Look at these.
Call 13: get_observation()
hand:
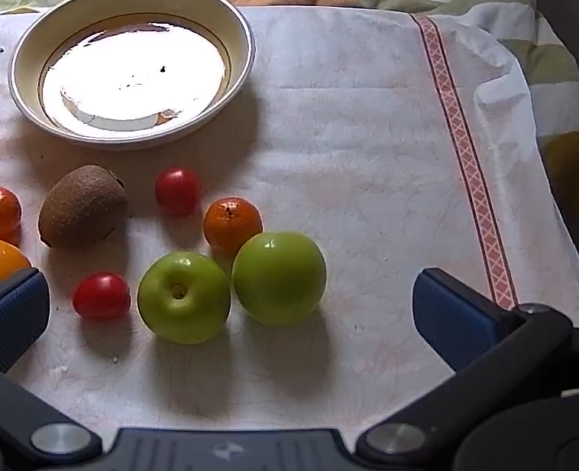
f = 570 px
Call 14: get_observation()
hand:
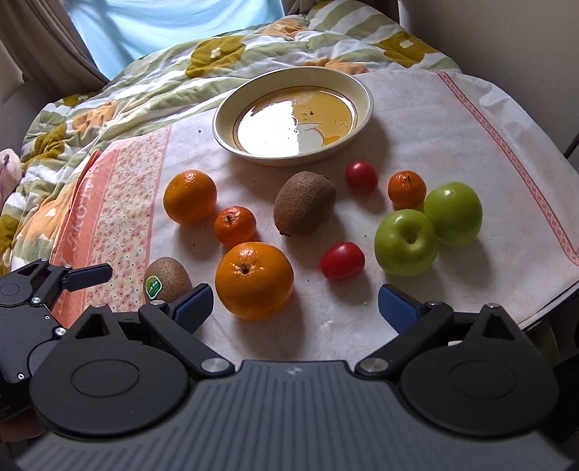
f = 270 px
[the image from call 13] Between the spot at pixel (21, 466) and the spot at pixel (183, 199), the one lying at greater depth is the spot at pixel (183, 199).
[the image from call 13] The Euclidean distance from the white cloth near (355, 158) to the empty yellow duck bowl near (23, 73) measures 27.6cm.
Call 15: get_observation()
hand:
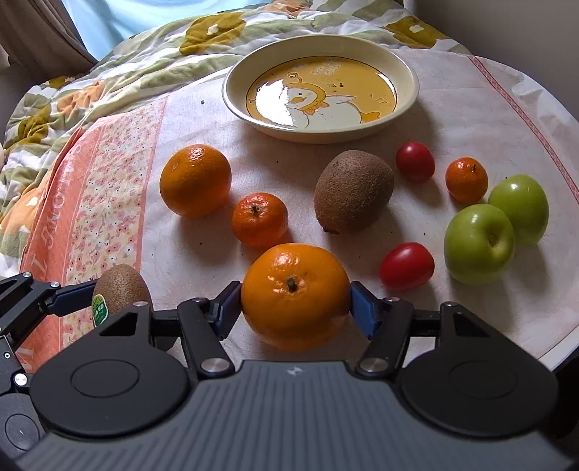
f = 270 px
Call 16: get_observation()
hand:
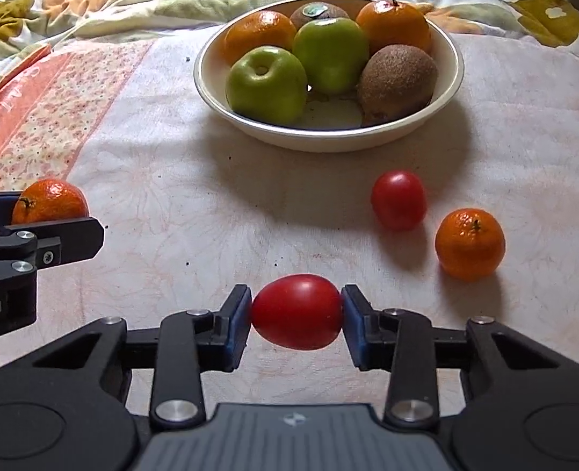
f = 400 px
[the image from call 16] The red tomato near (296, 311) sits 12.9cm from the camera.
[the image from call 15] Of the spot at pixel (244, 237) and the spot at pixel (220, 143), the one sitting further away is the spot at pixel (220, 143).
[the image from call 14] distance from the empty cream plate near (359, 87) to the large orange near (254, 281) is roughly 27.4cm
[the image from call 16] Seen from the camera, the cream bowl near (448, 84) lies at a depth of 24.7cm.
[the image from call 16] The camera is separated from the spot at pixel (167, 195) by 25.3cm.
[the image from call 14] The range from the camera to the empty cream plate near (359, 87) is 31.1cm.
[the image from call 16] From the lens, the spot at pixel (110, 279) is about 22.1cm away.
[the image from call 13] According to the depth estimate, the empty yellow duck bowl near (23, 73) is 41.3cm from the camera.
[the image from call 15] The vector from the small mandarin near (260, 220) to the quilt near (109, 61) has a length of 133.2cm.
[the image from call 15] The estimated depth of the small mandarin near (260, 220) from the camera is 17.3cm.
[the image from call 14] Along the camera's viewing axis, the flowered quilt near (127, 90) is 89.5cm out.
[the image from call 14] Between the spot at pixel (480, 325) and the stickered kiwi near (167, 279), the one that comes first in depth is the spot at pixel (480, 325).
